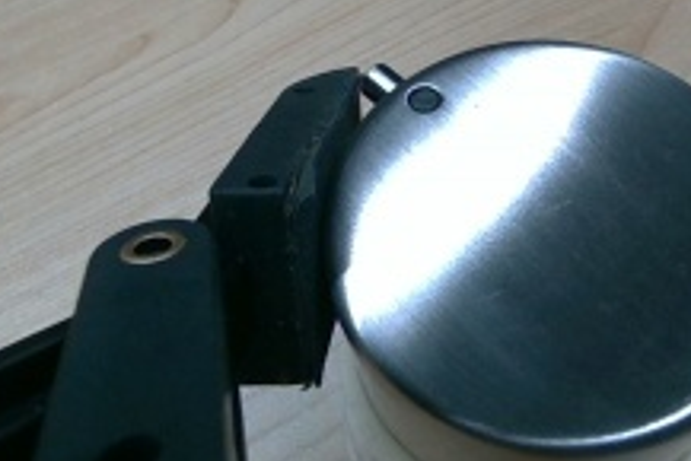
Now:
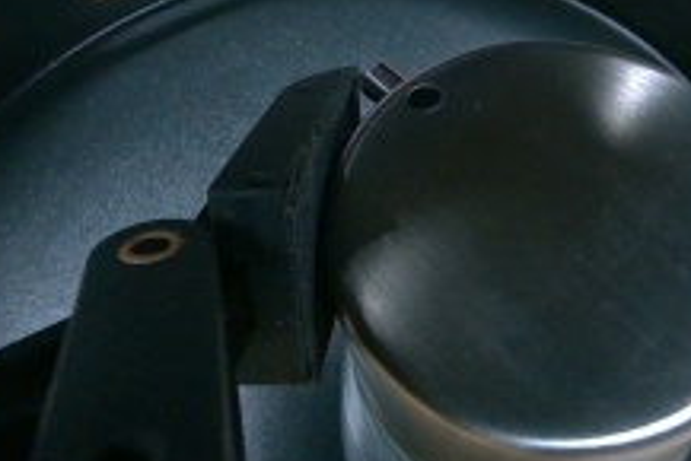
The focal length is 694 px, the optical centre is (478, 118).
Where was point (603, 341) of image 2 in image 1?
on the gripper
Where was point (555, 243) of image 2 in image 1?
moved
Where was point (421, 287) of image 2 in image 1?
moved
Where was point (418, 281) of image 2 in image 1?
moved
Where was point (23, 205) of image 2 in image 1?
out of view
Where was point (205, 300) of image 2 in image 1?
on the gripper
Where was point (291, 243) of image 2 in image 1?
on the gripper
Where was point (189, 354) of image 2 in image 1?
on the gripper
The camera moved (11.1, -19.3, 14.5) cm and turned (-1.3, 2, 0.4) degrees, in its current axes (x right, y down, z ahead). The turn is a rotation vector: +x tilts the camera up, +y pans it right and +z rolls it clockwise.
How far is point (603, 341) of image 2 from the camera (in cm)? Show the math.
Same point in image 1: it moves with the camera, so can't triangulate
Estimated depth ≈ 6.7 cm
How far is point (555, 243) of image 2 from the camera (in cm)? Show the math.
Same point in image 1: it moved, so can't triangulate
Estimated depth ≈ 7.4 cm
